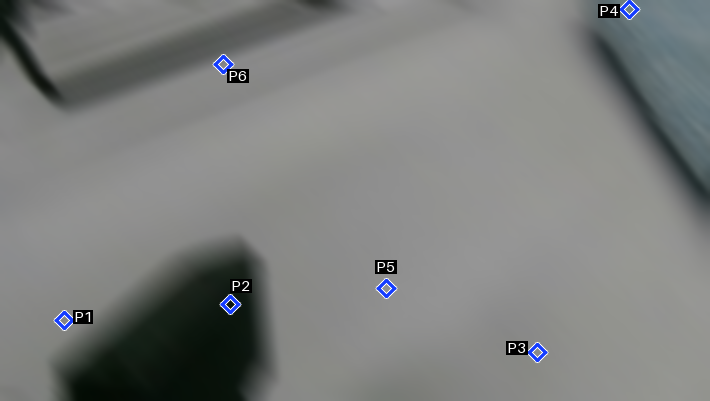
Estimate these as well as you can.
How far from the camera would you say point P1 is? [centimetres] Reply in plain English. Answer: The distance between the lens and point P1 is 15.6 centimeters.
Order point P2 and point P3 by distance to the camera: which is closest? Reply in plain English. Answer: Comparing point P2 with point P3, the nearer to the camera is point P2.
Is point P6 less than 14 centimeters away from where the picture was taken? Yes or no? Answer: no
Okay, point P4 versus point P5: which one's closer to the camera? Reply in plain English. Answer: Of point P5 and point P4, the one nearer the lens is point P5.
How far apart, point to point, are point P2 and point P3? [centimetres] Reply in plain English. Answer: A straight line from point P2 to point P3 would be 9.3 centimeters long.
